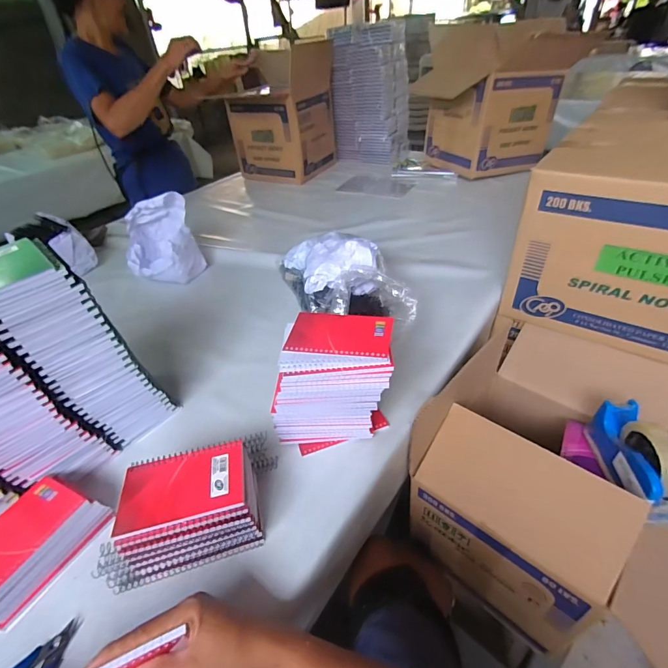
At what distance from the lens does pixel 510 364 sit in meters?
0.748

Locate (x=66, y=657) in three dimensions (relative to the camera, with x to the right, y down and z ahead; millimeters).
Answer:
(-259, 314, 360)

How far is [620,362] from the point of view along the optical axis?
67.1 cm

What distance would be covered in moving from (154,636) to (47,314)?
1.093 feet

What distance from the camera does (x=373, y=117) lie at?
1432 millimetres

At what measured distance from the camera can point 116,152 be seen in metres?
1.264

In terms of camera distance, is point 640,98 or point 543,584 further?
point 640,98

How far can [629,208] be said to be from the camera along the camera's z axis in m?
0.559

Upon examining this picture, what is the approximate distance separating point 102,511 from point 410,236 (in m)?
0.926

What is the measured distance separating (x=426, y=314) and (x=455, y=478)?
0.325 metres

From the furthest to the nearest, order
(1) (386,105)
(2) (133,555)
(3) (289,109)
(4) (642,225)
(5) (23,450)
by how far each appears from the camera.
(1) (386,105) → (3) (289,109) → (4) (642,225) → (5) (23,450) → (2) (133,555)

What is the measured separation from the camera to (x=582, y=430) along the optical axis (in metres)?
0.636

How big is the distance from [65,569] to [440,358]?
1.897ft

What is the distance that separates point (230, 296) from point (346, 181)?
86.2 centimetres

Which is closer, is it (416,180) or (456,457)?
(456,457)

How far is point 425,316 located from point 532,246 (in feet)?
0.749

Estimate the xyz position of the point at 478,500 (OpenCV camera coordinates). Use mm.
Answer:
(215, 248, 550)

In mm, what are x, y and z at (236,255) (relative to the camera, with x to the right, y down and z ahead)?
(-249, -201, 948)

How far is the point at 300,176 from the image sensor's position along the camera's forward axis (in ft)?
4.649

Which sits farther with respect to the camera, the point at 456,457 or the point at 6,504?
the point at 456,457

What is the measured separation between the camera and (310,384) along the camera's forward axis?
1.459 feet

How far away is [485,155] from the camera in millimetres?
1202

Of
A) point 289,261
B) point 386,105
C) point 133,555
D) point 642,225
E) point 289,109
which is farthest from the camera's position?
point 386,105
